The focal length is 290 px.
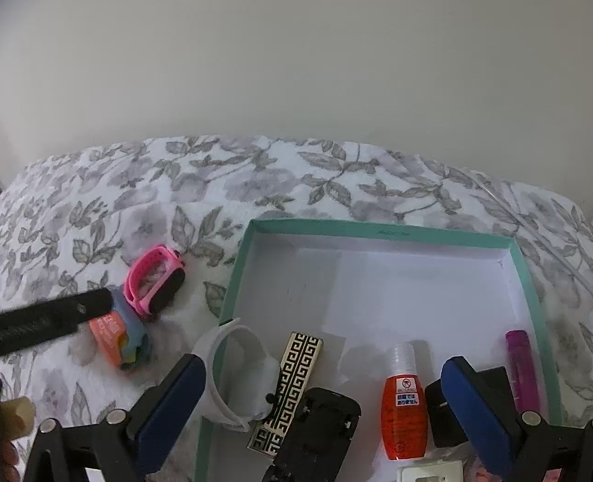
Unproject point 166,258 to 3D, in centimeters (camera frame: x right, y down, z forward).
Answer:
(-12.1, 1.4, 24.5)

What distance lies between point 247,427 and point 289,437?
0.023 meters

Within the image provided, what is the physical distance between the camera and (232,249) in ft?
0.810

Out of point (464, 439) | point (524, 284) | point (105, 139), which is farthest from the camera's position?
point (105, 139)

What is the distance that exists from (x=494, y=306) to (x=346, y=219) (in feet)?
0.509

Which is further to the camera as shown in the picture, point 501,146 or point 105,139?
point 105,139

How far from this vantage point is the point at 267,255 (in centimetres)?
23.5

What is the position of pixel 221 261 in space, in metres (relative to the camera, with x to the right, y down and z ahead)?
(-0.065, 0.016, 0.240)

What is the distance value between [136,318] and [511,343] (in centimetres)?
29.1

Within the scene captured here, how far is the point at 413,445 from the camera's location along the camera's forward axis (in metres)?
0.117

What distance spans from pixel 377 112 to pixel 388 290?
238 mm

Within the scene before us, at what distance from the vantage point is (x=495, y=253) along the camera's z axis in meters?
0.213

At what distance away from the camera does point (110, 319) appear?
0.602 ft

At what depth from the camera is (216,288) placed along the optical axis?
8.75 inches

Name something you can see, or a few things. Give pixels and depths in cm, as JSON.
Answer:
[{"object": "box", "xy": [242, 271], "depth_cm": 20.4}]

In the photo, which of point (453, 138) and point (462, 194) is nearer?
point (462, 194)

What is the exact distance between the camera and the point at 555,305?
183mm

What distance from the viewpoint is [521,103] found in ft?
0.815
